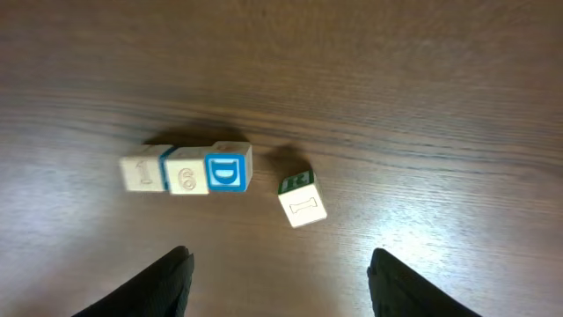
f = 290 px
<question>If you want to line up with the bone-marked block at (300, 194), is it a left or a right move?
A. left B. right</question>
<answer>B</answer>
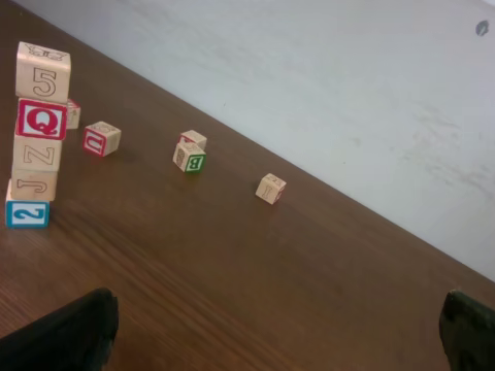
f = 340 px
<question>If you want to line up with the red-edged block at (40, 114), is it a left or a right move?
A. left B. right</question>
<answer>A</answer>
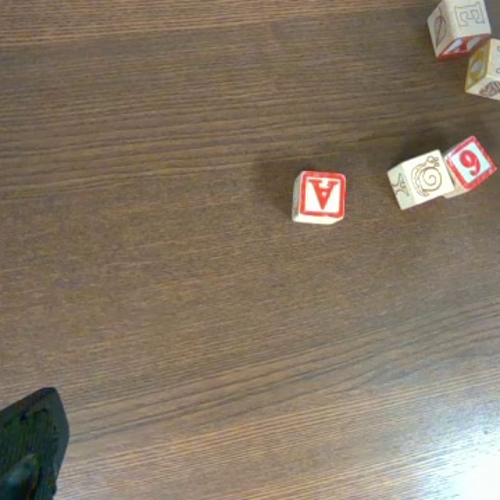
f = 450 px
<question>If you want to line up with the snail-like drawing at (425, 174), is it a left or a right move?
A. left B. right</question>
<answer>B</answer>
